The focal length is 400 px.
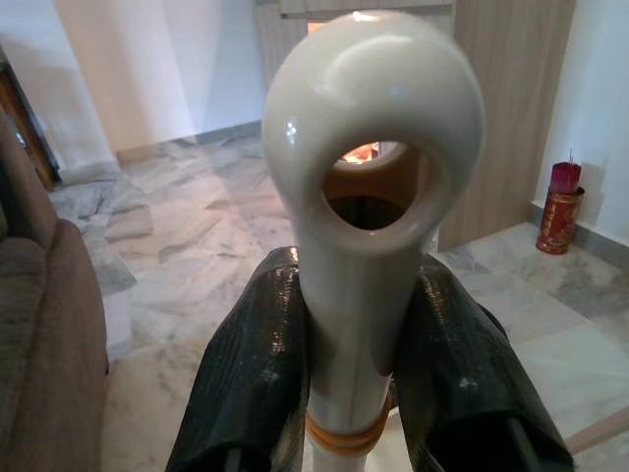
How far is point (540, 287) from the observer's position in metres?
1.215

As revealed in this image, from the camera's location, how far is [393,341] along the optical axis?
76 mm

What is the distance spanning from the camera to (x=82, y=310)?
862 millimetres

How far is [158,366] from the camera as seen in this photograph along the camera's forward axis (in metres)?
1.093

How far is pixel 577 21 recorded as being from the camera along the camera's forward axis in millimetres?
1164

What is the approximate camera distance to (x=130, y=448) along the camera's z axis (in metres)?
0.890

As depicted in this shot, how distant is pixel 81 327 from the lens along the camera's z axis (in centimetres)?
84.4

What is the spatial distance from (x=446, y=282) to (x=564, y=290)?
52.26 inches

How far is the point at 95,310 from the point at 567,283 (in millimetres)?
1303

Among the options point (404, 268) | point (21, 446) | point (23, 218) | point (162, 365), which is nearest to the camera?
point (404, 268)

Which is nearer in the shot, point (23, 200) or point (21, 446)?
point (21, 446)

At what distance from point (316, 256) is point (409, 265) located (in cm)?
1.5

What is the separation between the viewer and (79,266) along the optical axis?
0.900 meters

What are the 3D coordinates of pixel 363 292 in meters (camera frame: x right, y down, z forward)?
(0.007, 0.009, 0.064)

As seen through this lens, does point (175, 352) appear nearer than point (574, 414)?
No

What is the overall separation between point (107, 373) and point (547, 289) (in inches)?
50.63

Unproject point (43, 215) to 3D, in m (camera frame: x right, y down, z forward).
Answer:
(-0.608, -0.041, 0.874)
